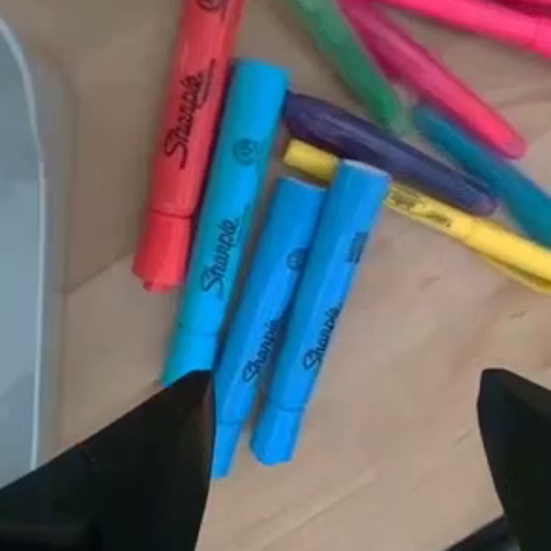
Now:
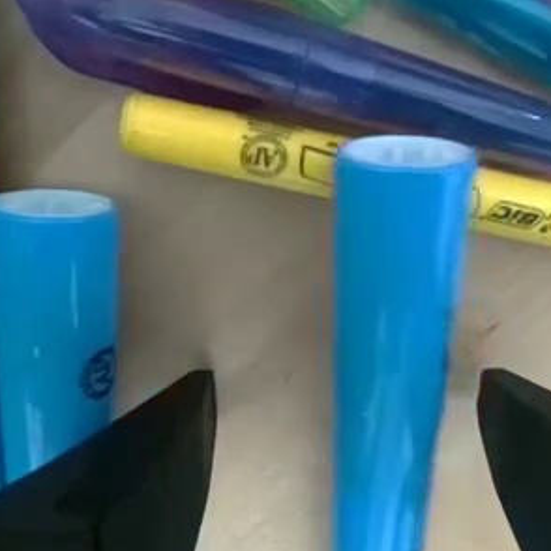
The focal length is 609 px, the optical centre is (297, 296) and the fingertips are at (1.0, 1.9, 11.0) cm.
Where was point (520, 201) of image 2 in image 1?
[441, 212]
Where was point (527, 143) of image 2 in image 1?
[460, 196]
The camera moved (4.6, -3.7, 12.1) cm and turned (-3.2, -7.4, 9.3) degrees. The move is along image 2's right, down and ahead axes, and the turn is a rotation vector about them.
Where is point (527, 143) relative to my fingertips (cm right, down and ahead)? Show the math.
Match in image 1: (460, 196)
Lens distortion: small, but the point shifts too little to triangulate reliably
Depth ~ 9.0 cm
Right of the camera = (x - centre x) * depth / focal length = (527 - 297) * 9.0 / 609 = 3.4 cm
Down from the camera = (y - centre y) * depth / focal length = (143 - 296) * 9.0 / 609 = -2.3 cm
From the fingertips = (right, down, depth) - fingertips = (3.4, -2.3, 9.0) - (1.0, 1.9, 11.0) = (2.4, -4.2, -2.0) cm
Is that point where the fingertips would close? no
